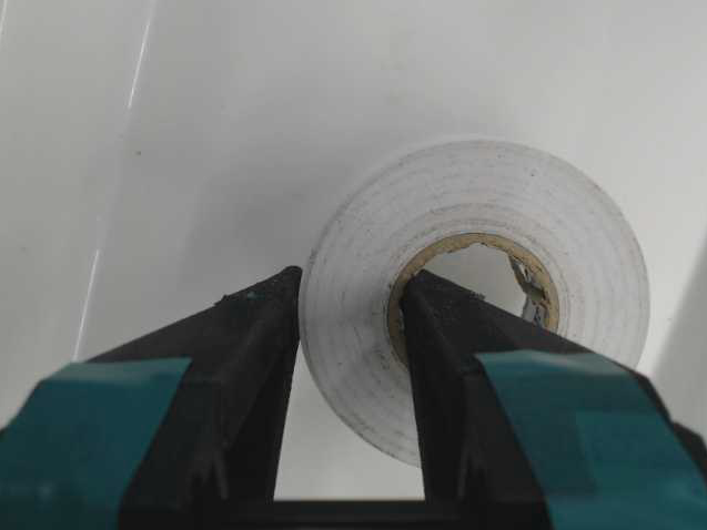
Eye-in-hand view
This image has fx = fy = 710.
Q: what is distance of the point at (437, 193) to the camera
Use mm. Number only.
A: 132
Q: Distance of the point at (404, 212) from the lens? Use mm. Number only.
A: 133
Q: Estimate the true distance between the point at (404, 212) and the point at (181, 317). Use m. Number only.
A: 0.096
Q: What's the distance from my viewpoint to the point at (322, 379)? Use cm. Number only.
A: 14.0
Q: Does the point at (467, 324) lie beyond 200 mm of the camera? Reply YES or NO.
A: NO.
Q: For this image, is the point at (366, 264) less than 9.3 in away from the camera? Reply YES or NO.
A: YES.
